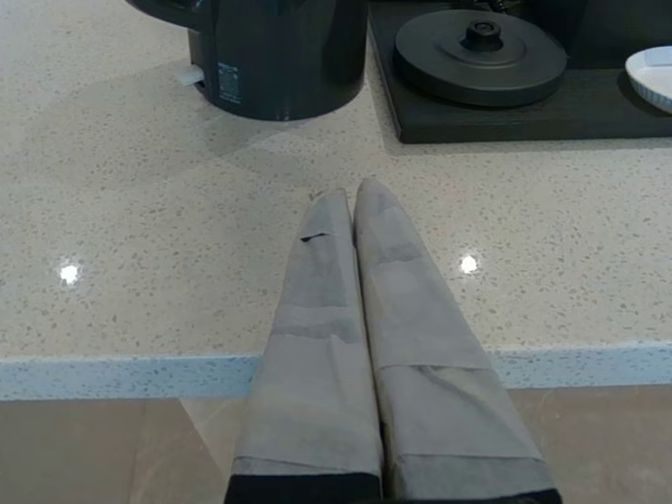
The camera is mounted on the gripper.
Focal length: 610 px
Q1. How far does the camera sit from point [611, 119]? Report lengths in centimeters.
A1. 45.0 centimeters

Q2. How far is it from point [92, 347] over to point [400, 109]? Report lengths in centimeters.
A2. 28.4 centimeters

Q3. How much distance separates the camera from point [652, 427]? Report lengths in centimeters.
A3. 123.1 centimeters

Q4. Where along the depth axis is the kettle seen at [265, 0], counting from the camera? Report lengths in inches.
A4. 14.2 inches

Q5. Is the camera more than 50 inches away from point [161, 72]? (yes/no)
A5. no

